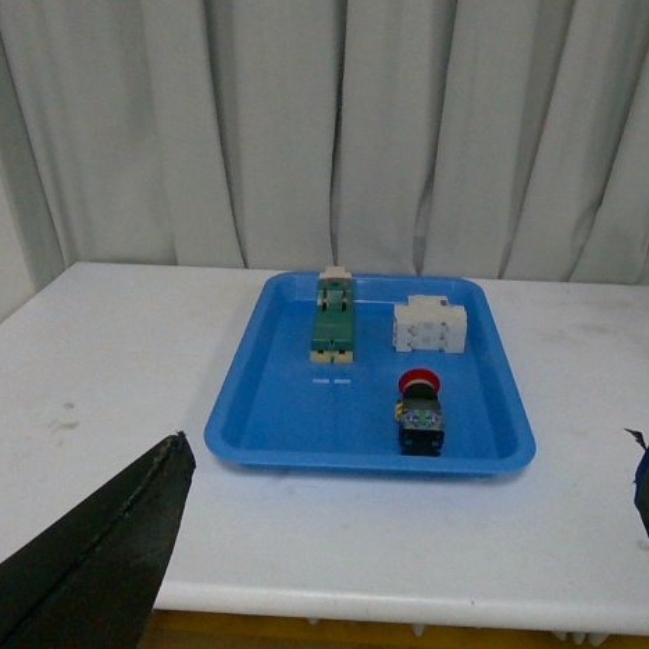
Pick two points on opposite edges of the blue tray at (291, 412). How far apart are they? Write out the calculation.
Actual size ≈ 25.7 cm
Opposite edges: (231, 368), (511, 379)
Size in the image = √((511 − 231)² + (379 − 368)²) = 280 px
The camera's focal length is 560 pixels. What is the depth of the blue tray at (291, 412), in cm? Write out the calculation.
Depth = focal length × actual size ÷ size in the image = 560 × 25.7 ÷ 280 = 51.4 cm
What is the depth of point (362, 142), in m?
0.64
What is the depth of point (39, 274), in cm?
70.4
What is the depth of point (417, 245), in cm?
73.2
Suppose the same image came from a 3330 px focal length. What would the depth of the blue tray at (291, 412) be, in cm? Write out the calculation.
Depth = focal length × actual size ÷ size in the image = 3330 × 25.7 ÷ 280 = 305.6 cm
